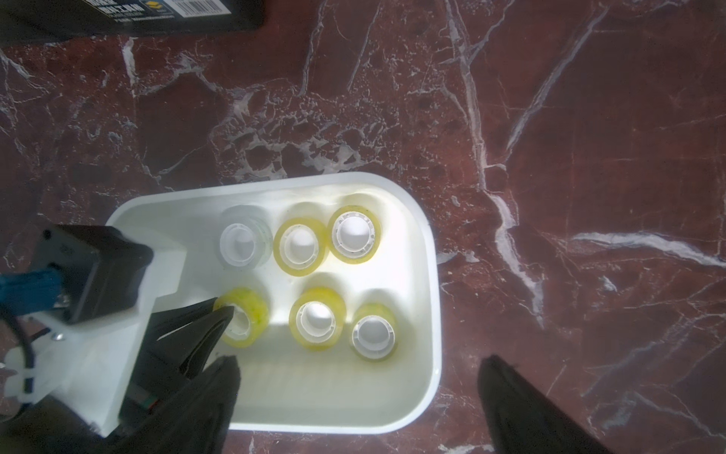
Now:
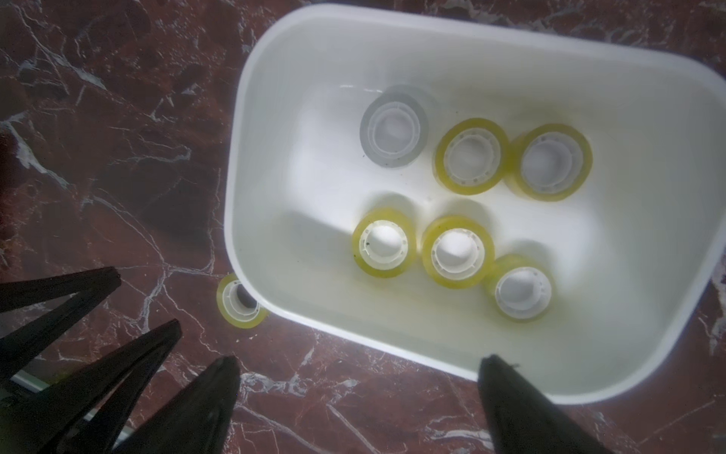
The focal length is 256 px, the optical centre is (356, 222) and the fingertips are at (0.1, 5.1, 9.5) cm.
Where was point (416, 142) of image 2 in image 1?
[257, 248]
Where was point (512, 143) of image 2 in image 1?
[326, 226]
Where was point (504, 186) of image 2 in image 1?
[333, 257]
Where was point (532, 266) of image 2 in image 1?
[373, 313]
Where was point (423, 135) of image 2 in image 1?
[260, 240]
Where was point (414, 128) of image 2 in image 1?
[253, 237]
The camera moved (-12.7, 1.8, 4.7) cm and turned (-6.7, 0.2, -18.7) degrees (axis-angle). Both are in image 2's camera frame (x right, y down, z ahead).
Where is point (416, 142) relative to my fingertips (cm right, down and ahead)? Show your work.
In image 1: (257, 248)
Lens distortion: small
With the camera's turn undone = (257, 248) rotated by (6.7, -0.2, 18.7) degrees = (257, 185)
Parallax in x = 257 - 416 = -159 px
Pixels from centre = 257 - 356 = -99 px
Depth = (focal length × move right - pixels from centre × move ahead) / parallax = (256 × (-12.7) - (-99) × 4.7) / (-159) = (-3251.2 - (-465.3)) / (-159) = -2785.9 / (-159) = 17.5 cm
Right of the camera ≈ 4.1 cm
Down from the camera ≈ -5.1 cm
Offset = (right, down, depth) - fingertips = (4.1, -5.1, 17.5) - (0.1, 5.1, 9.5) = (4.0, -10.2, 8.0) cm
Between the fingers? no
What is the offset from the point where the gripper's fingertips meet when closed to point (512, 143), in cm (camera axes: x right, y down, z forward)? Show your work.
In image 1: (326, 226)
Lens distortion: small
With the camera's turn undone = (326, 226) rotated by (6.7, -0.2, 18.7) degrees = (330, 186)
Parallax in x = 330 - 512 = -182 px
Pixels from centre = 330 - 356 = -26 px
Depth = (focal length × move right - pixels from centre × move ahead) / parallax = (256 × (-12.7) - (-26) × 4.7) / (-182) = (-3251.2 - (-122.2)) / (-182) = -3129 / (-182) = 17.2 cm
Right of the camera ≈ 10.5 cm
Down from the camera ≈ -5.0 cm
Offset = (right, down, depth) - fingertips = (10.5, -5.0, 17.2) - (0.1, 5.1, 9.5) = (10.4, -10.1, 7.7) cm
Between the fingers? no
